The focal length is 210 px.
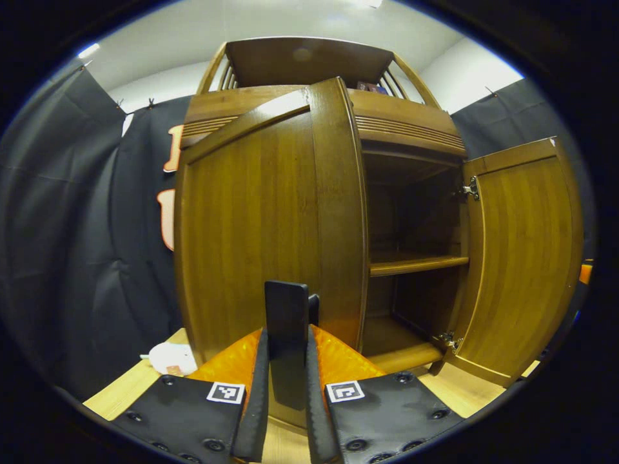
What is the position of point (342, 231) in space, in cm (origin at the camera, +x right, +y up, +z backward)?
(2.4, 0.0, -14.5)

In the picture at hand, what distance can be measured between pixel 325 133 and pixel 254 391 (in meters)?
0.191

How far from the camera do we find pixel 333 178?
0.488 feet

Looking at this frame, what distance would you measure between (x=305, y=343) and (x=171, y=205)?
833mm

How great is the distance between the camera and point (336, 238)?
0.484ft

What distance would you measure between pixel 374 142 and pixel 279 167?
0.697 ft

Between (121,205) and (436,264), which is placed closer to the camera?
(436,264)

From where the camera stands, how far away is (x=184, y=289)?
25.5 centimetres

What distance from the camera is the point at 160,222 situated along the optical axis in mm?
701

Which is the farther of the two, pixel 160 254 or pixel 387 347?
pixel 160 254

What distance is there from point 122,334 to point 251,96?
106.3 centimetres

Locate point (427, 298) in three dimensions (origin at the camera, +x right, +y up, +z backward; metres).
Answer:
(0.334, -0.203, -0.479)

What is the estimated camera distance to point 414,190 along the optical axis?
0.544 m

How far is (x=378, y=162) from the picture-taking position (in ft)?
1.210

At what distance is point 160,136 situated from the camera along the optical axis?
0.688 metres

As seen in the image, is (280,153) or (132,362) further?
(132,362)

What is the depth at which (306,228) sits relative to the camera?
0.166 m

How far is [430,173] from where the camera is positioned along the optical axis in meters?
0.400

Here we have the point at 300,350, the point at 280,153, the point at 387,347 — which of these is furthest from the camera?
the point at 387,347

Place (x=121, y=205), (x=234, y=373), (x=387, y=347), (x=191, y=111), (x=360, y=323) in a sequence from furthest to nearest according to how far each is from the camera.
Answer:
(x=121, y=205), (x=387, y=347), (x=191, y=111), (x=360, y=323), (x=234, y=373)

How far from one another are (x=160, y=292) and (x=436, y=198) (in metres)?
1.113

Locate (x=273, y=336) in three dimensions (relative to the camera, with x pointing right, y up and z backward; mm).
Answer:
(-20, -73, -110)

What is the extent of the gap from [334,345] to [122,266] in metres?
0.969
